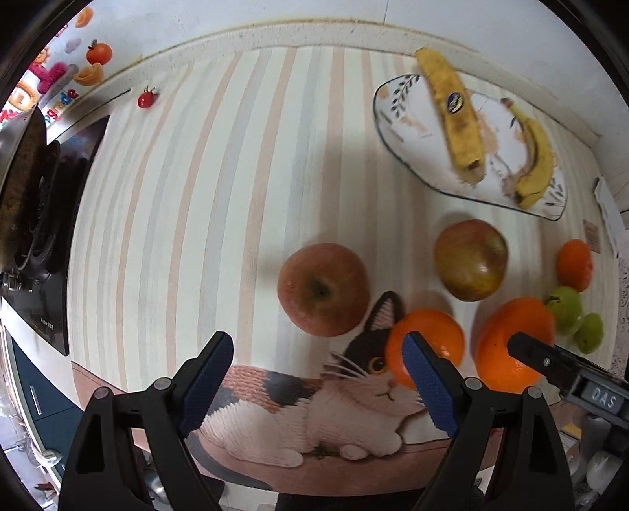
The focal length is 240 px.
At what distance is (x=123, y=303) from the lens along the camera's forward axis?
20.7 centimetres

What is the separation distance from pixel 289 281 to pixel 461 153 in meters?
0.19

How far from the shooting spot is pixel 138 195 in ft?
0.72

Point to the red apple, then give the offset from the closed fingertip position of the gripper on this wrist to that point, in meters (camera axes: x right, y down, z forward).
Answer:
(323,289), offset (0.005, -0.021, 0.017)

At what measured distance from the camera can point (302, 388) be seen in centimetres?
19.2

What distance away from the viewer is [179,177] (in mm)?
217

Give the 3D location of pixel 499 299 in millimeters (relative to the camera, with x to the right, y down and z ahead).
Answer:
(187, 32, 191)

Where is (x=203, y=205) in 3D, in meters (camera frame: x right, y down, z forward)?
(-0.109, -0.061, 0.212)

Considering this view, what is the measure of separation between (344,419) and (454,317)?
0.453 feet

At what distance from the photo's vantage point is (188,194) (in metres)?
0.21

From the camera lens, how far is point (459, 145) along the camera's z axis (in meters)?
0.18

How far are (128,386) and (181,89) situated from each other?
1.315 ft

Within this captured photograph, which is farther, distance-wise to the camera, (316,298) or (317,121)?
(317,121)

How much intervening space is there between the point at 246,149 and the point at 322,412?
26.3 centimetres

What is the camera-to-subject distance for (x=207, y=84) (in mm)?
231

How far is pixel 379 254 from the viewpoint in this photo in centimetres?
20.1

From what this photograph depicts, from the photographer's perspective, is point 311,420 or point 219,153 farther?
point 219,153

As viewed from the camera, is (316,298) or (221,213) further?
(221,213)

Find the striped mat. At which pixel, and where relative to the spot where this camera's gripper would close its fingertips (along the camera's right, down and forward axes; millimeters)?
(165, 220), offset (-156, -84, 83)
